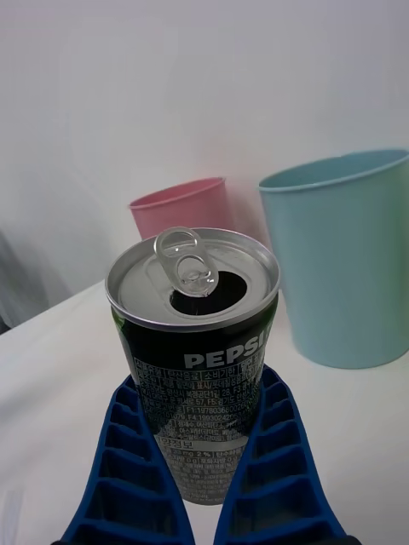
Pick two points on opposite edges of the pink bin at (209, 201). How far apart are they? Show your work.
Actual size ≈ 14.9 cm
Edge pixels: (132, 213), (228, 203)
Size in the image = √((228 - 132)² + (213 - 203)²) = 97 px
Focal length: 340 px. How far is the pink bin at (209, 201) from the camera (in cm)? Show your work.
Depth = focal length × actual size / size in the image = 340 × 14.9 / 97 = 52.2 cm
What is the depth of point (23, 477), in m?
0.380
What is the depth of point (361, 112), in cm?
40.2
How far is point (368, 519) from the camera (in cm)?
24.9
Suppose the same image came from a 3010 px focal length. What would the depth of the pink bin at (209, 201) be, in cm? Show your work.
Depth = focal length × actual size / size in the image = 3010 × 14.9 / 97 = 462.4 cm
